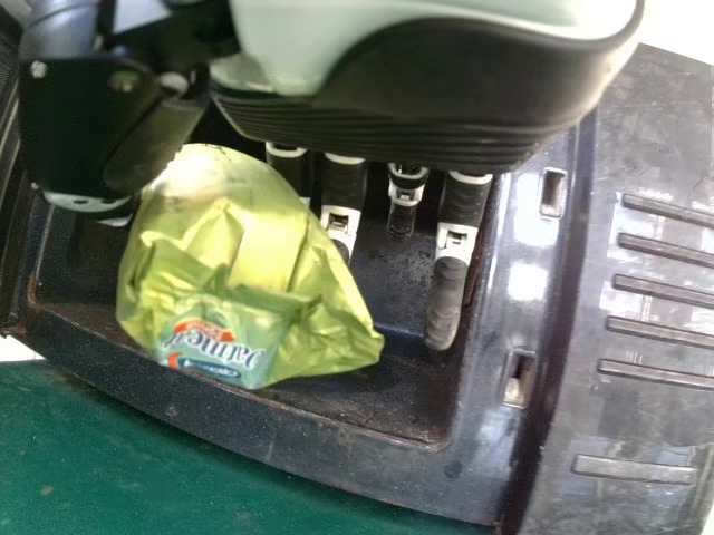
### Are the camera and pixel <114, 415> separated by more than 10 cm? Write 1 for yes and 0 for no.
1

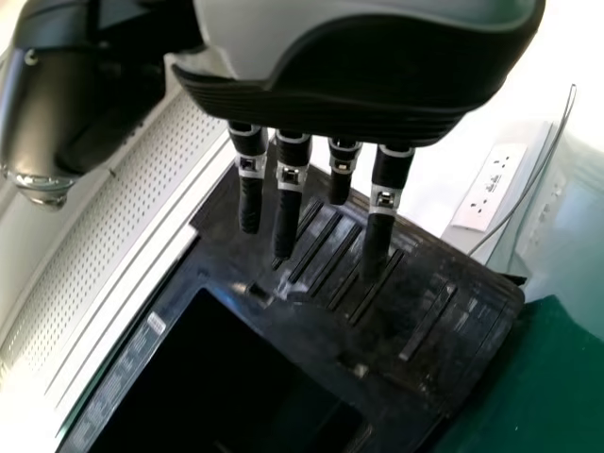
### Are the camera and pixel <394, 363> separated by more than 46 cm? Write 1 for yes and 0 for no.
0

